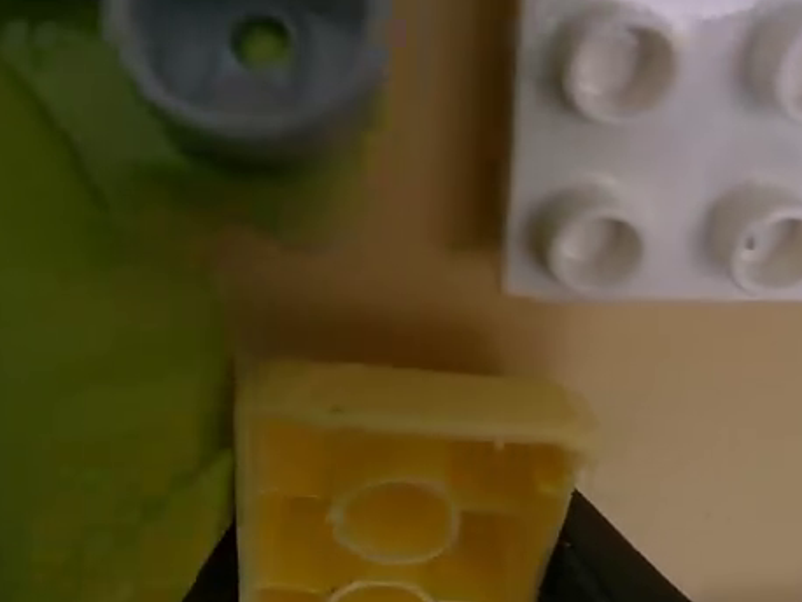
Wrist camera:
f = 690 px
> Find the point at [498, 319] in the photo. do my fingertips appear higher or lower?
Lower.
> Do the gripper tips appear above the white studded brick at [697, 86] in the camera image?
No.
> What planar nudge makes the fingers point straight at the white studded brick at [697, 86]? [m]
Right: 0.027 metres / up: 0.060 metres.
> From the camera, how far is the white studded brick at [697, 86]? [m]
Approx. 0.058 metres.
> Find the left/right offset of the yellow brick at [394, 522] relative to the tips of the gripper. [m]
Right: 0.001 metres.
